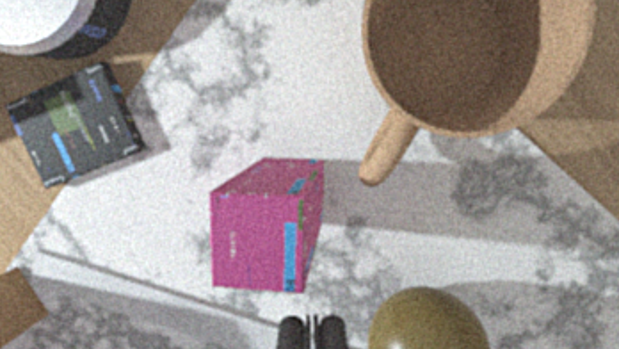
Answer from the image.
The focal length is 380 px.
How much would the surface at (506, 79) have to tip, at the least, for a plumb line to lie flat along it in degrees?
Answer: 4
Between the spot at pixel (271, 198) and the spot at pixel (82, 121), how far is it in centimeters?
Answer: 13.8
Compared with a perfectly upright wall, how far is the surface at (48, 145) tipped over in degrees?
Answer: 90
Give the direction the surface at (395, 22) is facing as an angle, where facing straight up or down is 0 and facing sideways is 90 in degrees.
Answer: 0
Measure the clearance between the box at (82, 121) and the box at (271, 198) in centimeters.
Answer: 6.5
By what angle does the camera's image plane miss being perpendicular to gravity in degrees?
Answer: 13
